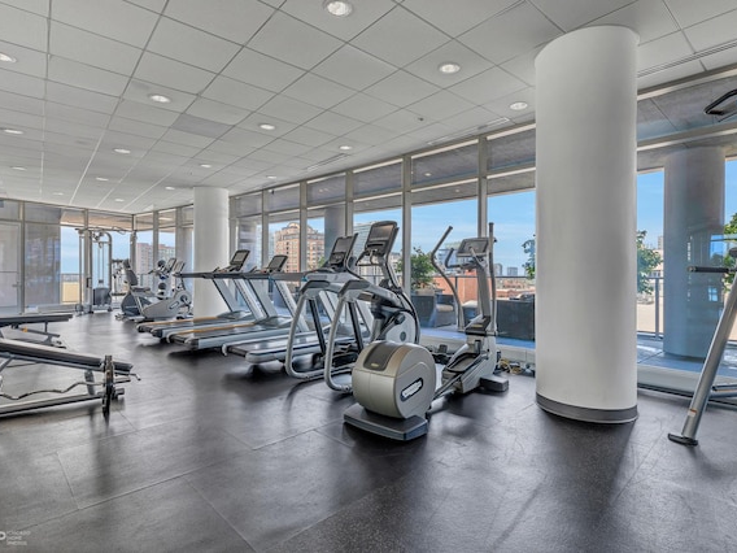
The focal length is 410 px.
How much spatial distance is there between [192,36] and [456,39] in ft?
7.11

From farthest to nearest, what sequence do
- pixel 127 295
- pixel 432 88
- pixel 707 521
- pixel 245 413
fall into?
pixel 127 295, pixel 432 88, pixel 245 413, pixel 707 521

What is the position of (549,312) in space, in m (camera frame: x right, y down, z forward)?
(1.59, 0.31, 3.56)

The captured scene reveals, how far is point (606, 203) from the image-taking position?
3.27 meters

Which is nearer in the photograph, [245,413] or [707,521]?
[707,521]

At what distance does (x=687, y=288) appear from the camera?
4.19m

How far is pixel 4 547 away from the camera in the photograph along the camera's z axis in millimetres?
1861

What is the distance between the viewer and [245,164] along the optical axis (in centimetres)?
749

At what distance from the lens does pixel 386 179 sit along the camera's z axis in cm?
729

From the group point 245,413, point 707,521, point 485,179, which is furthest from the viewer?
point 485,179

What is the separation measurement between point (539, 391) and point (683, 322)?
192 centimetres

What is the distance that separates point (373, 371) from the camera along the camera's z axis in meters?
3.11

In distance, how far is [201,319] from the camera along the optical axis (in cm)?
774

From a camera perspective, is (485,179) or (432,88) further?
(485,179)

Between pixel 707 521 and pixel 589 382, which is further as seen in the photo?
pixel 589 382

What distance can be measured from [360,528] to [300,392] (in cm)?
237

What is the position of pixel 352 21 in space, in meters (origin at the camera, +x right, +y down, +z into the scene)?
(-0.12, -1.96, 3.16)

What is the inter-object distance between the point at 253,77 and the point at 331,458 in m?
3.58

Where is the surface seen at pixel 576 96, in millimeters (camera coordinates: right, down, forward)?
(1724, -1486, 3349)

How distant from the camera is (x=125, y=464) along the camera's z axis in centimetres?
266

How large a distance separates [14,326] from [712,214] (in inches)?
307

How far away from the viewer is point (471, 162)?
6.03 m

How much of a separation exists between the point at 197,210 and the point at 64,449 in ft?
23.9
